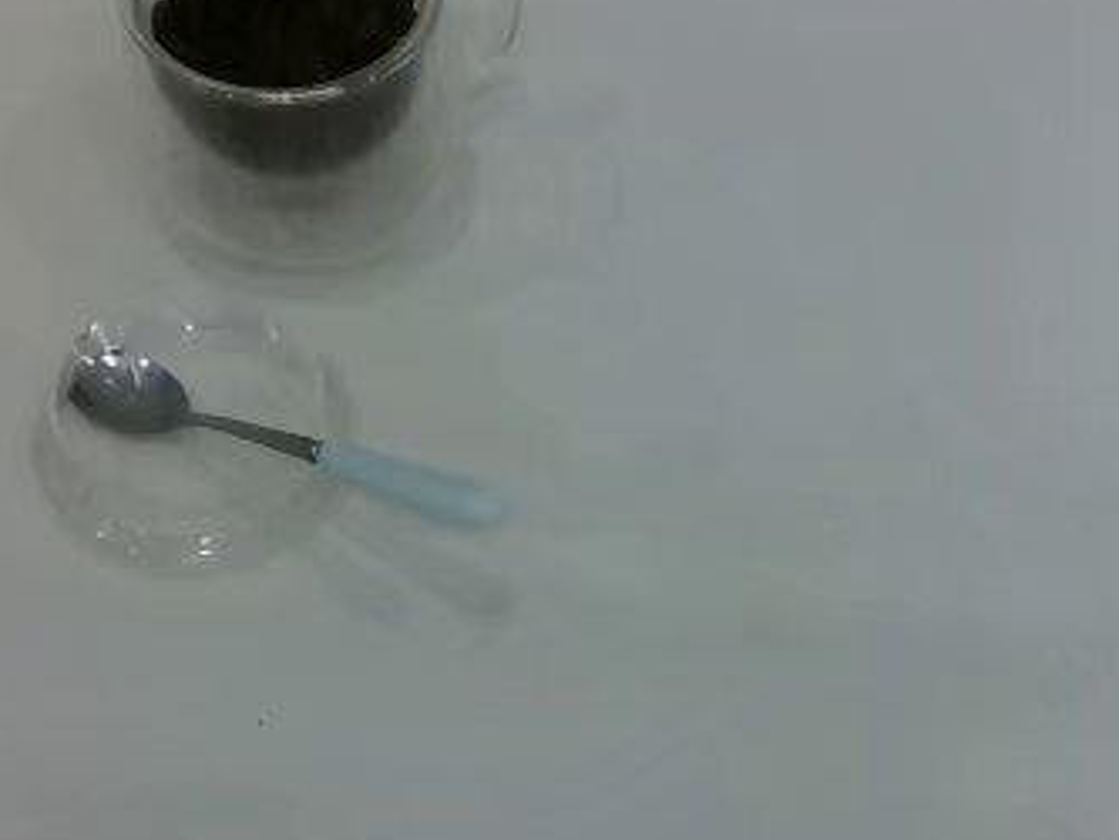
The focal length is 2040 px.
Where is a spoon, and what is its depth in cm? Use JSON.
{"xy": [122, 388], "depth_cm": 57.4}
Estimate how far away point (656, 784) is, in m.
0.52
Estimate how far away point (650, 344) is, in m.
0.59
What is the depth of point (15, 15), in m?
0.66
